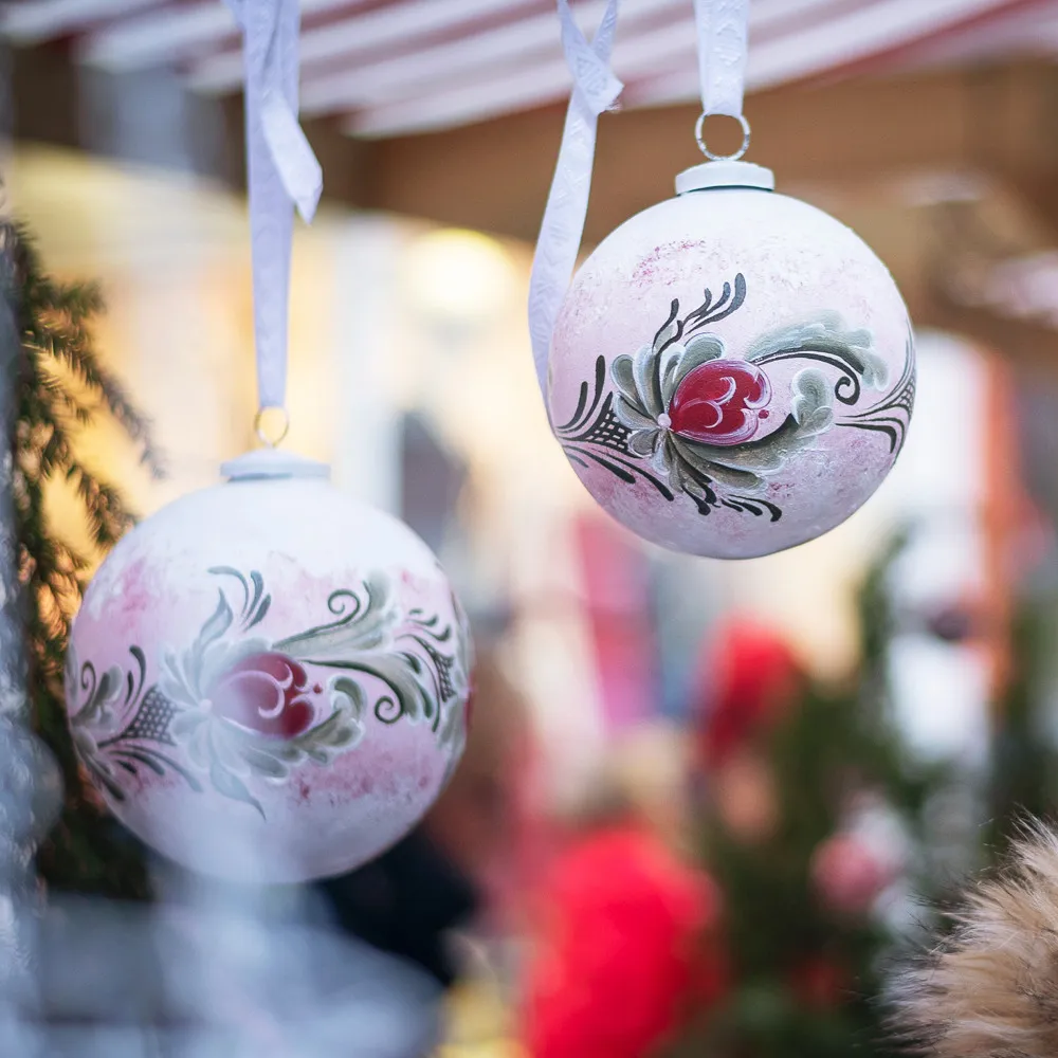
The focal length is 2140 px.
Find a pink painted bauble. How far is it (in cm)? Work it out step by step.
Position in the image: (270, 676)
Endpoints: (257, 879), (283, 454)
Span in the image = √((283 − 257)² + (879 − 454)²) = 426 px
Physical span ≈ 10.3 cm
Distance from the camera = focal length × physical span / span in the image = 2140 × 10.3 / 426 = 51.7 cm
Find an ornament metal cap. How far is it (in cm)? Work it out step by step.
Position in the image: (272, 467)
Endpoints: (221, 467), (329, 467)
Span in the image = 329 − 221 = 108 px
Physical span ≈ 2.7 cm
Distance from the camera = focal length × physical span / span in the image = 2140 × 2.7 / 108 = 53.5 cm
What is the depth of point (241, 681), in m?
0.513
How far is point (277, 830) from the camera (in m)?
0.522
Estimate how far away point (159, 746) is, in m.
0.514
